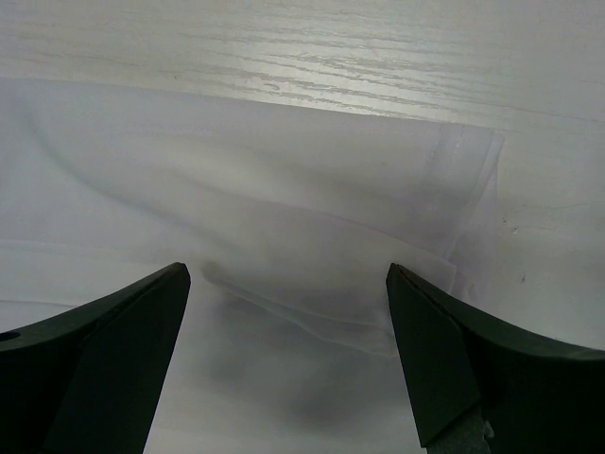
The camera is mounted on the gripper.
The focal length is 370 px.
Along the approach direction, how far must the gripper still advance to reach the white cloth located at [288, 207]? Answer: About 36 mm.
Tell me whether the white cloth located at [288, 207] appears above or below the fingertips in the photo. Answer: Above.
